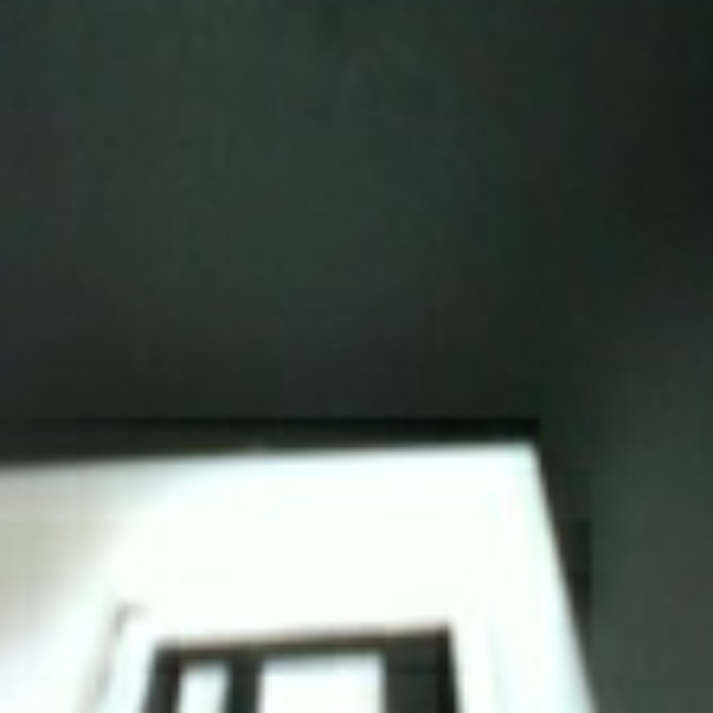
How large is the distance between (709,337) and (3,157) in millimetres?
66

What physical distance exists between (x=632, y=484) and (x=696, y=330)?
1.0 centimetres

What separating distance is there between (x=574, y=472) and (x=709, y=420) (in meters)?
0.013

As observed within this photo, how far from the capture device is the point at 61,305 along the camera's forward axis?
94mm

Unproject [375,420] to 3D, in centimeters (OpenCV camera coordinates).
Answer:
(0.2, 0.3, 9.7)

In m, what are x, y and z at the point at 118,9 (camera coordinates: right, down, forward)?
(-0.021, -0.017, 0.090)

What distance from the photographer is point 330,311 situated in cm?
9.4

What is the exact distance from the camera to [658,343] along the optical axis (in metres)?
0.095

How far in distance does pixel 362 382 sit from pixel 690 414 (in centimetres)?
3.2

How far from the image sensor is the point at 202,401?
3.77 inches

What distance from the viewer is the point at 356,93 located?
0.091 m

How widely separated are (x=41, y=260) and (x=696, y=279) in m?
0.061

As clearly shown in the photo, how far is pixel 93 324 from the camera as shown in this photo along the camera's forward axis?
9.4 centimetres

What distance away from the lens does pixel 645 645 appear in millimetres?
101

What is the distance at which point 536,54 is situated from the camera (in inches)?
3.57

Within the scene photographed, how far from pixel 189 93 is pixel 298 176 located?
11 mm

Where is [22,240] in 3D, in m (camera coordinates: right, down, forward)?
(-0.030, -0.006, 0.093)

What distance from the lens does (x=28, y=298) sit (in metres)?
0.094
